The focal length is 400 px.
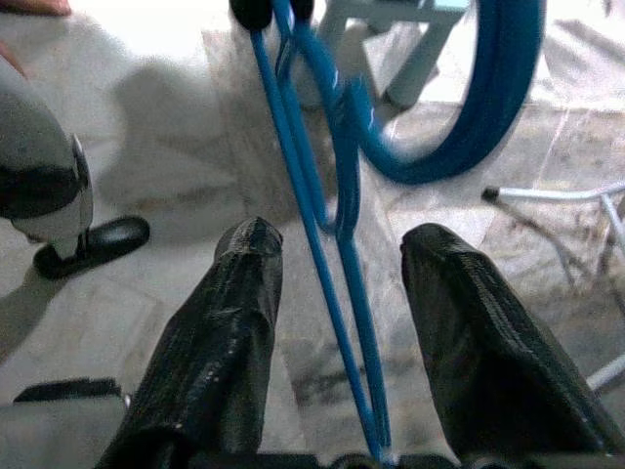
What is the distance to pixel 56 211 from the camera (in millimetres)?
414

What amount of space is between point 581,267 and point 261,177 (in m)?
0.821

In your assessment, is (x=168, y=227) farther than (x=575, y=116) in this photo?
No

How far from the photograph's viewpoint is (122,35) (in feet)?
2.862

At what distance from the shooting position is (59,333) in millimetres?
653

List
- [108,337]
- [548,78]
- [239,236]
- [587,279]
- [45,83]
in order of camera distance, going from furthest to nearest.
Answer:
[548,78], [587,279], [45,83], [108,337], [239,236]

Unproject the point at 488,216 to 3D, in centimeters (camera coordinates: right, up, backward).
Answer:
(42.9, 3.4, -96.2)

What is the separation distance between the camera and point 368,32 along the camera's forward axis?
3.453 ft

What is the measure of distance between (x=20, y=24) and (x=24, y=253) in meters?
0.505

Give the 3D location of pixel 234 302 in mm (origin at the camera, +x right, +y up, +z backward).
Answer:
(-13, -12, -65)

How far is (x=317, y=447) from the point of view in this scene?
70.4 centimetres

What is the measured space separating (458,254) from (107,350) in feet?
2.364

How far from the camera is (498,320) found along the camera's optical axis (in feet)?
0.206

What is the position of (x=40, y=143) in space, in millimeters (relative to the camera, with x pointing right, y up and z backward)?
(-240, 77, -350)

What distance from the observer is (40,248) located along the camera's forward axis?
2.180 ft

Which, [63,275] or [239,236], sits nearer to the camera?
[239,236]

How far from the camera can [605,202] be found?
884 millimetres

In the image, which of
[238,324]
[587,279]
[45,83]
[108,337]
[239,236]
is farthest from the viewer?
[587,279]

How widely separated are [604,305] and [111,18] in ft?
4.381

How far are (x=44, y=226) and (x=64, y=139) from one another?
11.5 centimetres

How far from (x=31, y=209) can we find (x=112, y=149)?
435mm

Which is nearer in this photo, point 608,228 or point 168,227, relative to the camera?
point 168,227

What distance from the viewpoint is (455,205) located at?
945 mm
